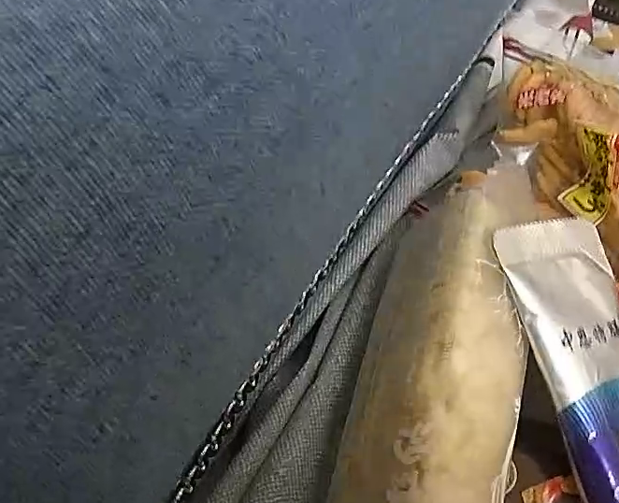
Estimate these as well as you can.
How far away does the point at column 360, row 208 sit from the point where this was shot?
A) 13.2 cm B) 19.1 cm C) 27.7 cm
B) 19.1 cm
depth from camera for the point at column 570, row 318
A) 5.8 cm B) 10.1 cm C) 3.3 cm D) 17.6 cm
D) 17.6 cm
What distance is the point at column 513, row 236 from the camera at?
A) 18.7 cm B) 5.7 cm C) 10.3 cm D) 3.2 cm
A) 18.7 cm
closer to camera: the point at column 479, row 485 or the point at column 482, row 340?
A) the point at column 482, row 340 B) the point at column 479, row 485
B) the point at column 479, row 485
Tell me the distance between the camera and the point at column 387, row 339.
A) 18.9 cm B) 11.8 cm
A) 18.9 cm
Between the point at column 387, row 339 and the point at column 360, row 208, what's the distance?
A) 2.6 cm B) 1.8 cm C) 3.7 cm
C) 3.7 cm
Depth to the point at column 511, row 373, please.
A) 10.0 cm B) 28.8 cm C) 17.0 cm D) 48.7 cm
C) 17.0 cm
